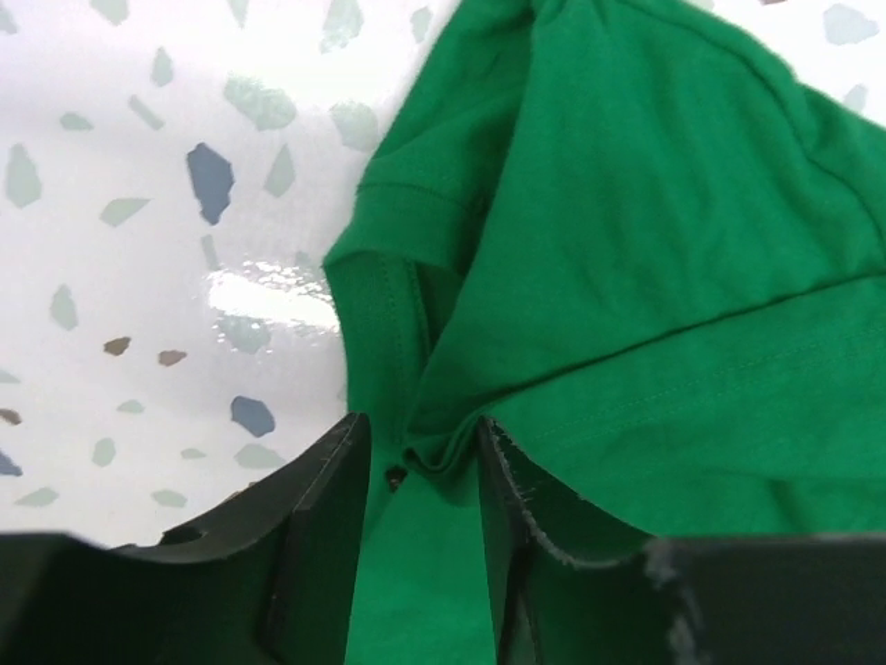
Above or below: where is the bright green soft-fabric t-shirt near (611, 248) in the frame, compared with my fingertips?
Above.
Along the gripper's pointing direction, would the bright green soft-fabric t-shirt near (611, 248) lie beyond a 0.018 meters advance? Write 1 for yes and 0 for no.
1
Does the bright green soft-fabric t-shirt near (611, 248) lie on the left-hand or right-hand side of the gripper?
Right.
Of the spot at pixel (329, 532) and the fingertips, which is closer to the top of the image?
The fingertips.
